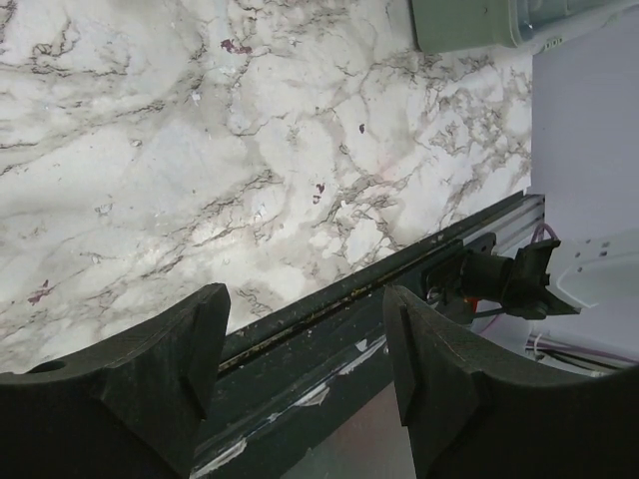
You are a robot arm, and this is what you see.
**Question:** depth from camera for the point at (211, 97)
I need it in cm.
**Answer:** 27.1 cm

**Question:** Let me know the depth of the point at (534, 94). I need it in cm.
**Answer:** 68.9 cm

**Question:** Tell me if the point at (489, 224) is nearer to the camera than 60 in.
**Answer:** yes

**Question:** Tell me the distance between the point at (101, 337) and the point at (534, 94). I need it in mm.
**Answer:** 756 mm

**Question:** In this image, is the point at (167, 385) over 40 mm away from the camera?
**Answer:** yes

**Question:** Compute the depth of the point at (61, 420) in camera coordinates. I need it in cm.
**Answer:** 5.4 cm

